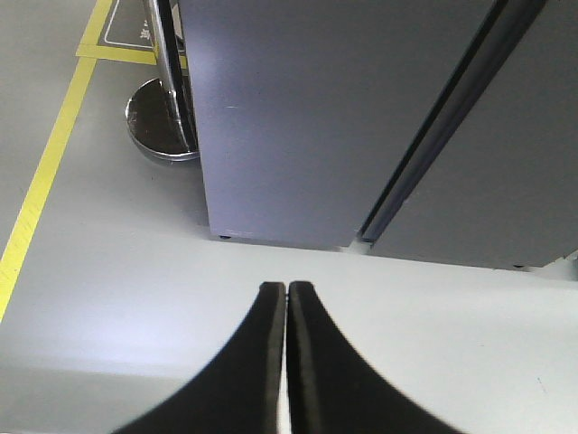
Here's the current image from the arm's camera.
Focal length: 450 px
Operator: What depth would a depth sensor at the camera report for point [460, 35]?
1) 1.73 m
2) 1.20 m
3) 0.59 m
4) 0.84 m
Robot: 3
Operator: Estimate, in the real 3D scene, the distance from point [149, 305] to point [456, 381].
1) 0.76 m
2) 0.47 m
Robot: 1
Operator: What margin of depth does point [174, 152] have over point [456, 381]?
1) 0.36 m
2) 0.20 m
3) 0.10 m
Robot: 2
Operator: the depth at point [84, 356]?
1) 0.50 m
2) 2.12 m
3) 1.03 m
4) 0.24 m
Robot: 3
Operator: Pick the farther one: point [228, 32] or point [541, 363].
1) point [541, 363]
2) point [228, 32]
Robot: 1
